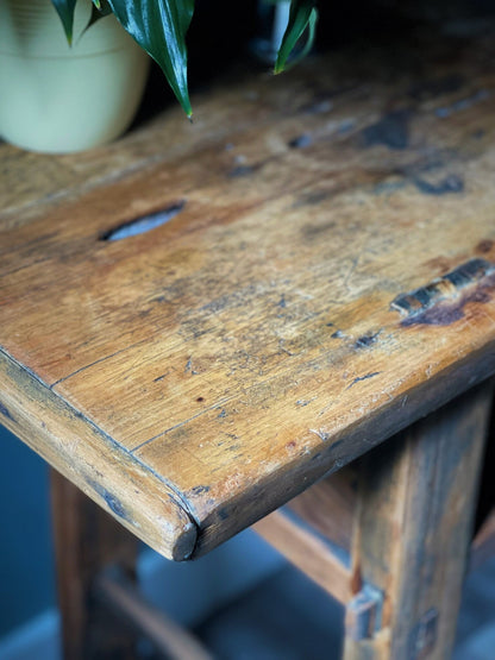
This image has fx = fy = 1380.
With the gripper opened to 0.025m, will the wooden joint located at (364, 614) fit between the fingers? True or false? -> false
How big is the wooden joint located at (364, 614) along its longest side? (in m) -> about 0.05m
